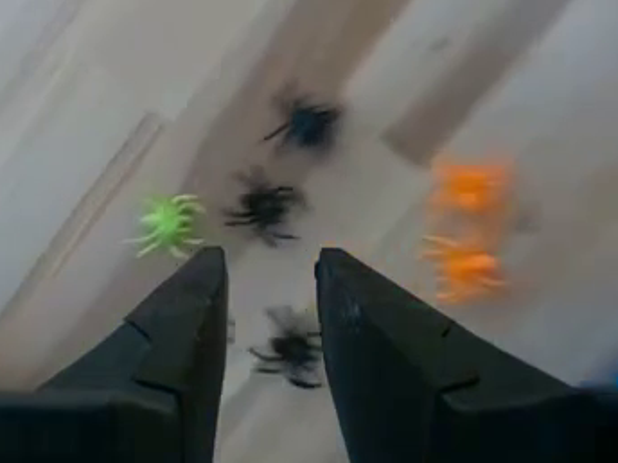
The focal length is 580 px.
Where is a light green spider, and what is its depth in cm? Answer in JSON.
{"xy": [171, 210], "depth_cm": 24.0}
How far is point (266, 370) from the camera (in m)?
0.231
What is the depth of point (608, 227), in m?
0.202
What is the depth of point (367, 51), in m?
0.220
